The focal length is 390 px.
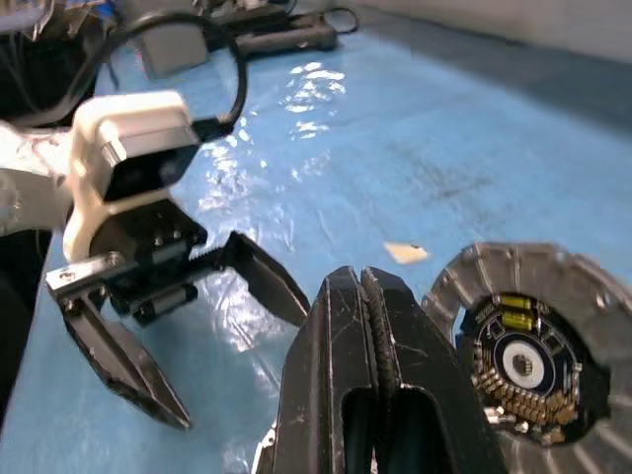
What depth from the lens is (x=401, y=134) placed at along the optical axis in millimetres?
454

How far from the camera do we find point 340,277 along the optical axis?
85 mm

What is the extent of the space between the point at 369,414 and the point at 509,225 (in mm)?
298

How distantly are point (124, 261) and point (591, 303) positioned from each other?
0.18m

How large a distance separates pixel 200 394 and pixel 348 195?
222 millimetres

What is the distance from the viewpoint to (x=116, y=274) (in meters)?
0.18

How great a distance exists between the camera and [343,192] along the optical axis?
0.38 m

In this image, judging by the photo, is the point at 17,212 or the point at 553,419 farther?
the point at 17,212

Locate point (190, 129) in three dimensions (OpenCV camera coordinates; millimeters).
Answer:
(-49, -46, 161)

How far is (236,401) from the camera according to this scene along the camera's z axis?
0.23m

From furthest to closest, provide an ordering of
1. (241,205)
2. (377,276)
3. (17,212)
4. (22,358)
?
(241,205) → (22,358) → (17,212) → (377,276)

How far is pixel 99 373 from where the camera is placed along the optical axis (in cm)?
15.0

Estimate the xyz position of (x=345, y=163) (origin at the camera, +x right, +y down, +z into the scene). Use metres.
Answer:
(0.038, -0.083, 0.420)

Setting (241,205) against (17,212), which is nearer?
(17,212)

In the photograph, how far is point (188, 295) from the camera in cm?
21.3

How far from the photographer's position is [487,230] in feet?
1.02

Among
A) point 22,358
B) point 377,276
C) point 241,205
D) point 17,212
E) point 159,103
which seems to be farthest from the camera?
point 241,205

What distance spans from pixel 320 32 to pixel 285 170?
455 millimetres

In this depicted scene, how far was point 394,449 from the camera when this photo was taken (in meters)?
0.06

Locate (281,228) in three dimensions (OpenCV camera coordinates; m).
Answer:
(-0.024, -0.010, 0.347)

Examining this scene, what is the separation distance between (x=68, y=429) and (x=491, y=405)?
23.3cm

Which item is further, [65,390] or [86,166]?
[65,390]

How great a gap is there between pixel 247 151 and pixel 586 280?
1.336 feet
